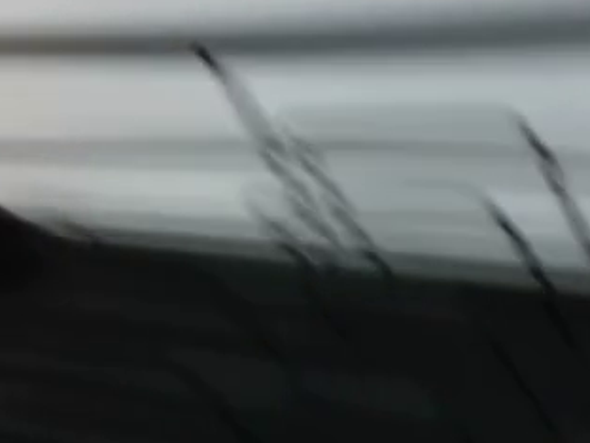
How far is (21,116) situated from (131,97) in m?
0.06

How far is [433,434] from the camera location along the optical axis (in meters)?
0.37

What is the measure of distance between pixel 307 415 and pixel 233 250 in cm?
8.7

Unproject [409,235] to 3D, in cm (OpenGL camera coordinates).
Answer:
(4.3, -0.5, -42.4)

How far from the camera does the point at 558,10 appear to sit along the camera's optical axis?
1.370 feet

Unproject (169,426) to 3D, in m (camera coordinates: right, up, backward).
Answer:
(-0.047, -0.076, -0.419)

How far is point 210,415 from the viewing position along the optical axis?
41.3cm

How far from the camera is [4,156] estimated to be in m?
0.54

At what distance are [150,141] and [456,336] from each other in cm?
18.4

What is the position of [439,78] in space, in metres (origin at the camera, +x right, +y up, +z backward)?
(0.059, 0.058, -0.466)

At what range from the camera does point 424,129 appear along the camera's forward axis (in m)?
0.48

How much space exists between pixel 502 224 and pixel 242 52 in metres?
0.17

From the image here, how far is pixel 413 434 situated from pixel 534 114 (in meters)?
0.15

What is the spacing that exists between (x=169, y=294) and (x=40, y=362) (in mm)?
60

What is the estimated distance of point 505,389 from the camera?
14.67 inches

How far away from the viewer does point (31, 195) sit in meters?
0.52

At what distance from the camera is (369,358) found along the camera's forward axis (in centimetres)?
39.8

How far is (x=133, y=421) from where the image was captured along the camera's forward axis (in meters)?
0.43
